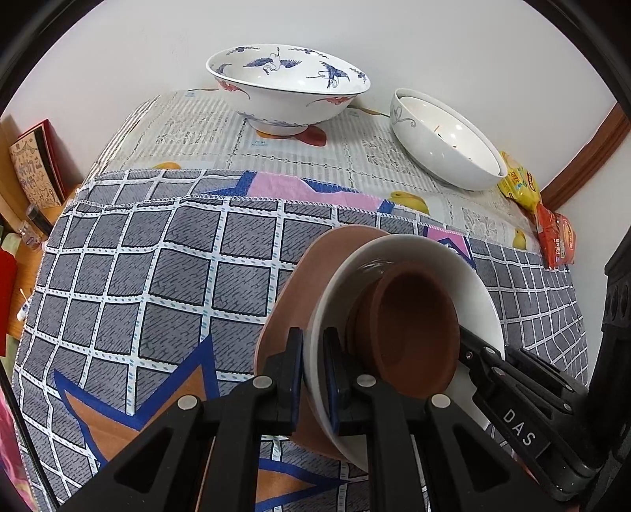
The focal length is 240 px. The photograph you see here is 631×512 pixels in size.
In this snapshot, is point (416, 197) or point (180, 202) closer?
point (180, 202)

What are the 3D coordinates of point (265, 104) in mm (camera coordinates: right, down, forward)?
(-40, -149, 172)

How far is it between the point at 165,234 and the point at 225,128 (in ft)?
0.54

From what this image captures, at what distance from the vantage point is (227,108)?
0.820ft

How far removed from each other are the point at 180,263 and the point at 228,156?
128mm

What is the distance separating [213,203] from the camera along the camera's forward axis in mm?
171

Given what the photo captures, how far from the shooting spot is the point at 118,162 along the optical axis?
0.18 m

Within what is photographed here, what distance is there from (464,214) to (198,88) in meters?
0.42

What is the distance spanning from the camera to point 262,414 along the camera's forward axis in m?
0.07

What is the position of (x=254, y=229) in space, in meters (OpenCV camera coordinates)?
(-0.042, -0.033, 0.171)

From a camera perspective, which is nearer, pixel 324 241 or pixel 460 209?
pixel 324 241

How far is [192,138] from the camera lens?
0.21m

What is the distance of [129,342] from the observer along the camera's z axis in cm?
10.9

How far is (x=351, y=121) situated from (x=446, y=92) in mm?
198

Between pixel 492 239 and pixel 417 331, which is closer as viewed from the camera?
pixel 417 331

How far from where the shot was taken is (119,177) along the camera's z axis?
17.2 cm

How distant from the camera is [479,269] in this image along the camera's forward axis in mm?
227

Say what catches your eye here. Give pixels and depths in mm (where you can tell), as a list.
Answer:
- brown plate [292, 288]: 132 mm
- white plate [477, 292]: 124 mm
- checked cloth [138, 268]: 135 mm
- blue crane-patterned bowl [288, 85]
